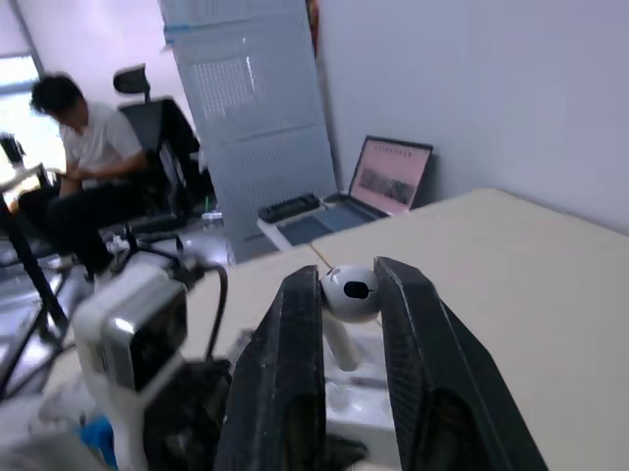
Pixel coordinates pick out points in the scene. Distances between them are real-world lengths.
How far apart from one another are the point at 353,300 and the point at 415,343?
1.11 inches

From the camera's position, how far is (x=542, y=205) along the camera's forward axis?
691 millimetres

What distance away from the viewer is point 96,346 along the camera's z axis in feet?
0.52

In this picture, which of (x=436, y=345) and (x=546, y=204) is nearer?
(x=436, y=345)

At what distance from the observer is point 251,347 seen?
0.227 feet

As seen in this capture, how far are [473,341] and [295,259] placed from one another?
1.935ft

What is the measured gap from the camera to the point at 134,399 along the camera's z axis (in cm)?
16.2

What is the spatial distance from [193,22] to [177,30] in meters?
0.06

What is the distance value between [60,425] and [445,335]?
0.768 ft

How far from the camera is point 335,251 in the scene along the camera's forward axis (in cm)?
65.8

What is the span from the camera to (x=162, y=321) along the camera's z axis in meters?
0.15

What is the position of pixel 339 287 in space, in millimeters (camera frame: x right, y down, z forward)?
(6, 12, 96)

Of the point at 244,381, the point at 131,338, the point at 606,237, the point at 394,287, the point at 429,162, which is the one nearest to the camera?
the point at 244,381

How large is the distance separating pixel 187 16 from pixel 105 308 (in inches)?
50.01

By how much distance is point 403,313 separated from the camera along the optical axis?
0.07 metres

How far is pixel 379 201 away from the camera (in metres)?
1.03

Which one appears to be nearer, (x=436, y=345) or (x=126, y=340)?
(x=436, y=345)

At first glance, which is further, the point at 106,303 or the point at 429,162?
the point at 429,162

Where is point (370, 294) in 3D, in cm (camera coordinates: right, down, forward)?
(1.4, 1.4, 9.6)

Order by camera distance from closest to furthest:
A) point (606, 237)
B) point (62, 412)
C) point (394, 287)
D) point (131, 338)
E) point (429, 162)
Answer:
point (394, 287), point (131, 338), point (62, 412), point (606, 237), point (429, 162)

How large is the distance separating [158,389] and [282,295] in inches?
4.30

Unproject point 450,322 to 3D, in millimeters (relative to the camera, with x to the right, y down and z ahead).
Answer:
(25, 16, 70)

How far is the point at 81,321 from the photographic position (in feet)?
0.52
